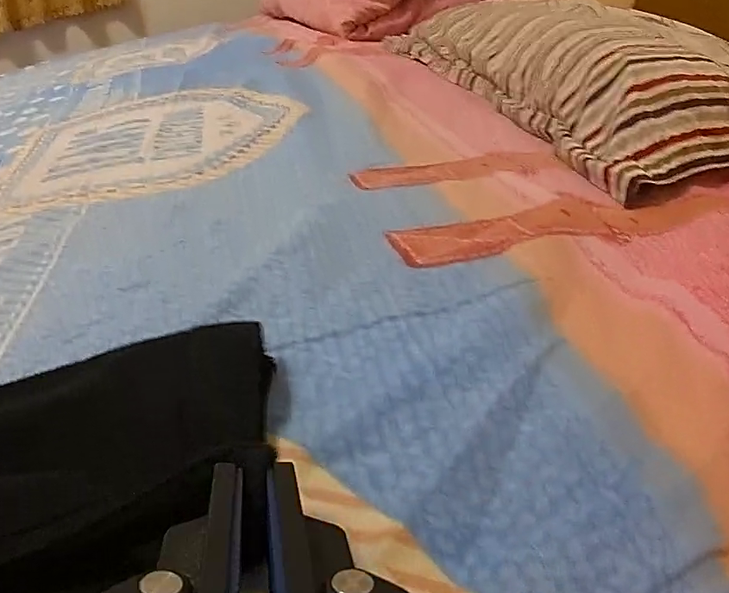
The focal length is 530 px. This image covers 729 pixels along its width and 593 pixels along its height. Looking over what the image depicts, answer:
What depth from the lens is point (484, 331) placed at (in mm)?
194

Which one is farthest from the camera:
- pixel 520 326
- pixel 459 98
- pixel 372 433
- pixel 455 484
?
pixel 459 98

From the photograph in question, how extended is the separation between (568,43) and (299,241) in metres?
0.364

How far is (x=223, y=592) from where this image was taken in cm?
7.0

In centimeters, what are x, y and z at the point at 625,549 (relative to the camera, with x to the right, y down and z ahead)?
(6.7, 5.8, 10.8)

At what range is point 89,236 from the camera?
33.5cm

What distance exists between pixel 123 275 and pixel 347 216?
0.443 feet

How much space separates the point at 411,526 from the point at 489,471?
2.8cm

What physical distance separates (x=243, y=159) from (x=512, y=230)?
0.256m

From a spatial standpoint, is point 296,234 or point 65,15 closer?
point 296,234

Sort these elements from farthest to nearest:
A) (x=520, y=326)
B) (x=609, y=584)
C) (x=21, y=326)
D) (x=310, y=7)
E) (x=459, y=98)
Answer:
(x=310, y=7)
(x=459, y=98)
(x=21, y=326)
(x=520, y=326)
(x=609, y=584)

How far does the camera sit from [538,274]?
0.228 m

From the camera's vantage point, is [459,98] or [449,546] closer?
[449,546]

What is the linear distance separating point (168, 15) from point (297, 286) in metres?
2.221

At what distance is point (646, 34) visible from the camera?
433mm

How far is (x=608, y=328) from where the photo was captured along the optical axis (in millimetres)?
188

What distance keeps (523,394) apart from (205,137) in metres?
0.433

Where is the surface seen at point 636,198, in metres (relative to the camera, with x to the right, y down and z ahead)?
(0.192, -0.070, 0.331)

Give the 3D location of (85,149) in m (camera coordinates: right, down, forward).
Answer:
(-0.292, -0.167, 0.501)

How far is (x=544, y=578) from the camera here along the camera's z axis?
0.347 ft

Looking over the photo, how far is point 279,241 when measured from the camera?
0.293 meters

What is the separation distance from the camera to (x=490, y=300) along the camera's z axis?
0.698ft

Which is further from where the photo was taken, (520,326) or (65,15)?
(65,15)
